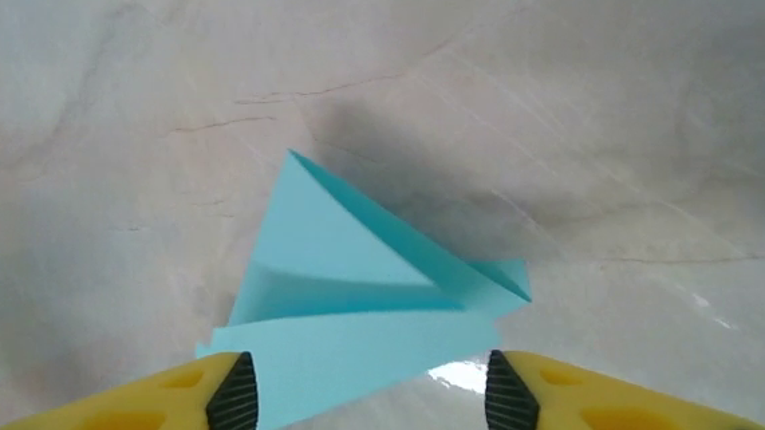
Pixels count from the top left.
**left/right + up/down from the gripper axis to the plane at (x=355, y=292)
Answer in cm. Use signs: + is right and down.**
(-0.4, 2.4)

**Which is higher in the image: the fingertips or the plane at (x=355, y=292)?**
the plane at (x=355, y=292)

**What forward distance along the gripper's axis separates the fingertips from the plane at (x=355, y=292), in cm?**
5.4

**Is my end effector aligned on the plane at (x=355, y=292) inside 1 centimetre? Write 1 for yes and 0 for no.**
0

